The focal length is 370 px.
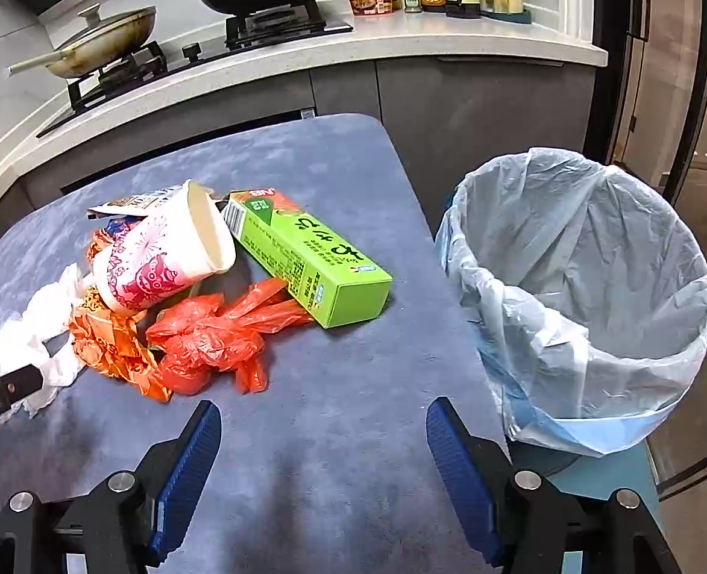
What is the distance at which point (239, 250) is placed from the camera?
0.906 feet

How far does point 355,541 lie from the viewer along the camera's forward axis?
5.34 inches

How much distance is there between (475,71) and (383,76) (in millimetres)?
181

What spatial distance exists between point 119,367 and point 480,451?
201 mm

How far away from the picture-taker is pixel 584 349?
17.9cm

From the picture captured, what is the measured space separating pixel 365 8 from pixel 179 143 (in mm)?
604

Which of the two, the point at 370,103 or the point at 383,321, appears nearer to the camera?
the point at 383,321

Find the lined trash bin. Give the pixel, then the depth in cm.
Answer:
[581,294], 40.0 cm

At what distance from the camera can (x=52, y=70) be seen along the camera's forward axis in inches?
21.82

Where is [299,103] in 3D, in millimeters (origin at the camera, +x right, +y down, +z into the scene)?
(-91, -335, 619)

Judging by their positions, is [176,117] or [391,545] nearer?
[391,545]

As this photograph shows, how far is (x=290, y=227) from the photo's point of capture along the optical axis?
232mm

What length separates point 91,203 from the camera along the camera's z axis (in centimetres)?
40.5

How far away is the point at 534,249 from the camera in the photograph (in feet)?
1.278

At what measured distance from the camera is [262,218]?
23.8 centimetres

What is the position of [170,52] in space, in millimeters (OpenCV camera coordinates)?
(-539, -740, 883)

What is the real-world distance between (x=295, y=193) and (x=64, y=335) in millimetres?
238

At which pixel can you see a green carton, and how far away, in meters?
[310,252], 0.206 meters

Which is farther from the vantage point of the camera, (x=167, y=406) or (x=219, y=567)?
(x=167, y=406)
